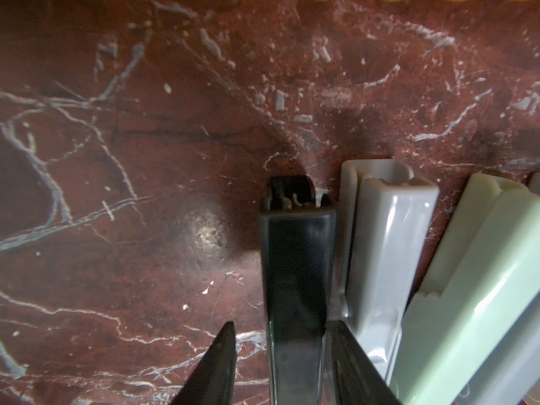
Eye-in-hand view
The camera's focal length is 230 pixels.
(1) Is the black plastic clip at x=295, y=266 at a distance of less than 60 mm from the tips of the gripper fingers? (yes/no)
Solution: yes
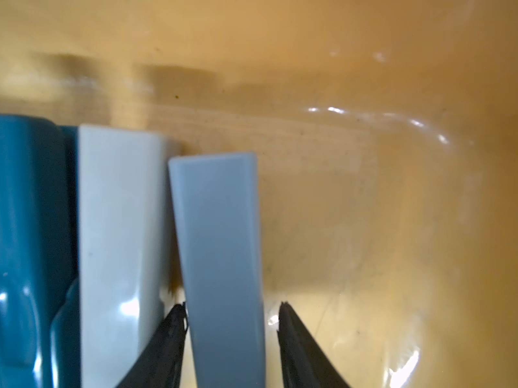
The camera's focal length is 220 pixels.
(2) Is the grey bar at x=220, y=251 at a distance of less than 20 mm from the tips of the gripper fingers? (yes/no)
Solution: no
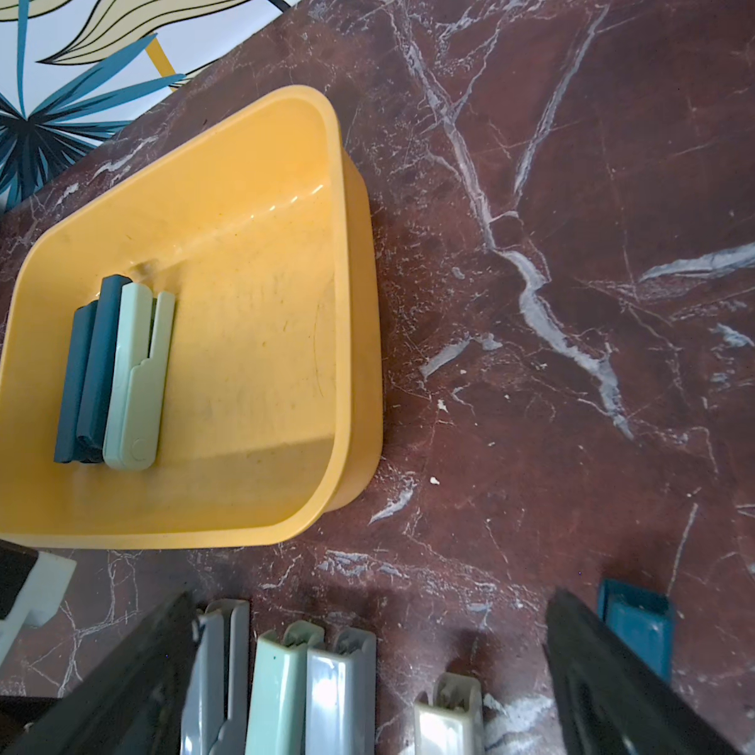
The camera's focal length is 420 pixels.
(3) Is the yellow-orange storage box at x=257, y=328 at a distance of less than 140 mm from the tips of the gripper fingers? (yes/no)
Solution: no
